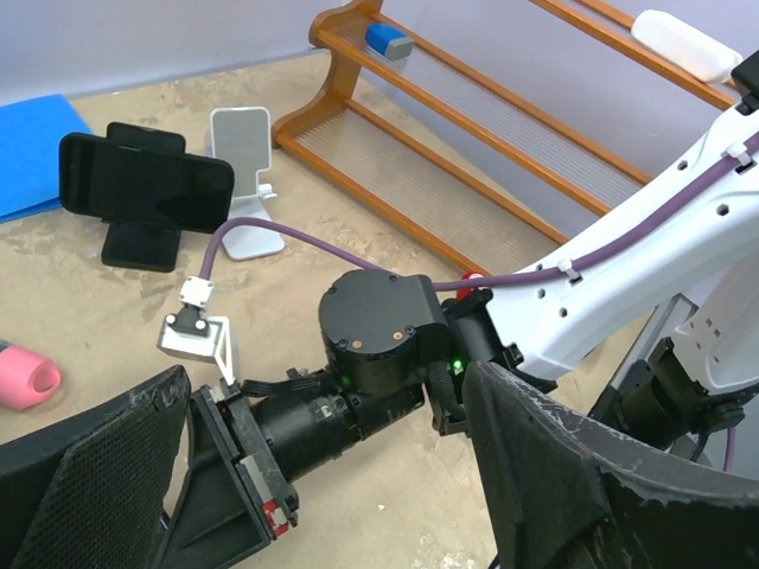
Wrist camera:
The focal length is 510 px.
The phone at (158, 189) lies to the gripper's left.
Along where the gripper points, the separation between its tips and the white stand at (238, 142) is 38.8 centimetres.
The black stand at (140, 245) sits 42.9 centimetres from the gripper's fingertips.
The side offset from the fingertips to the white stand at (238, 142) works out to 12.1 centimetres to the left.
